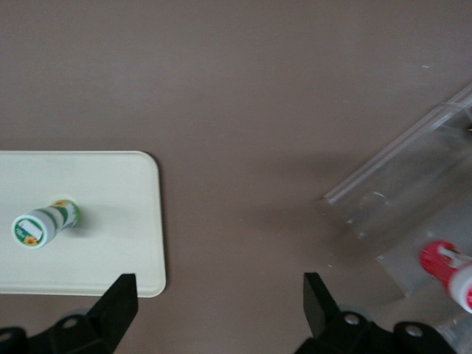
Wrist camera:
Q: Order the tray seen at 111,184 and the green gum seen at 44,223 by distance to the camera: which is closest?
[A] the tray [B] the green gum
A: [B] the green gum
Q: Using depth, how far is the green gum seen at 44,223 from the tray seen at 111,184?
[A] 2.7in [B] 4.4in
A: [B] 4.4in
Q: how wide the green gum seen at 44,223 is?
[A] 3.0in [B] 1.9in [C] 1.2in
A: [B] 1.9in
